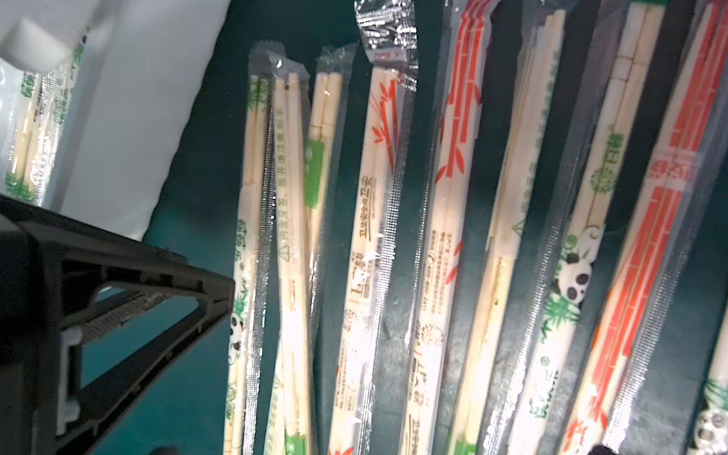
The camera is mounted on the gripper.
1. Determine the distance from the point at <90, 91> to the point at <538, 192>.
1) 20 in
2) 11 in
3) 6 in
4) 35 in
3) 6 in
2. The point at <460, 253> is how far from the camera?
1) 3 in
2) 2 in
3) 5 in
4) 7 in
4) 7 in
3. the depth at the point at <90, 91>?
1) 2 in
2) 11 in
3) 6 in
4) 3 in
3) 6 in
4. Say the depth of the point at <136, 79>.
1) 10 in
2) 7 in
2) 7 in
5. Tell me if the point at <144, 90> is farther away than the point at <543, 160>.
1) No
2) Yes
2) Yes
